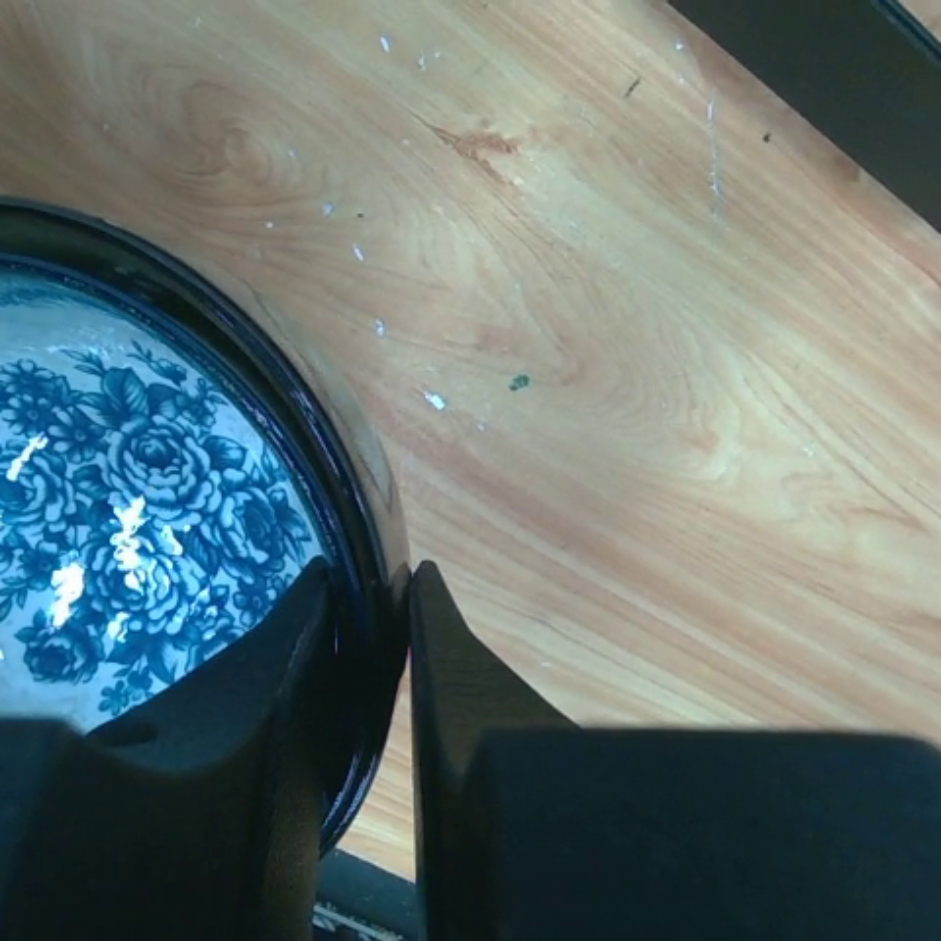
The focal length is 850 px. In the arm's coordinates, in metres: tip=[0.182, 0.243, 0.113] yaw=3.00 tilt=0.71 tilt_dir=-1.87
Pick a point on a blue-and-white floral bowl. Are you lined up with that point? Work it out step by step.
Blue-and-white floral bowl: pixel (32, 469)
Spot straight below the gripper: (374, 576)
Gap right in the picture ≈ -0.068 m
Gap up in the picture ≈ 0.014 m
Picture right, in the arm's axes = (cos(yaw), sin(yaw)) = (cos(3.00), sin(3.00)) = (-0.990, 0.141)
Picture up, in the arm's axes = (-sin(yaw), cos(yaw)) = (-0.141, -0.990)
Move = gap right × picture right + gap up × picture up = -0.068 × (-0.990, 0.141) + 0.014 × (-0.141, -0.990) = (0.065, -0.023) m
Target = tip + move = (0.182, 0.243) + (0.065, -0.023) = (0.247, 0.220) m
Length of the move = √(0.065² + (-0.023)²) = 0.069 m
Lined up (within 0.02 m)? 0.069 ≥ 0.02, so no
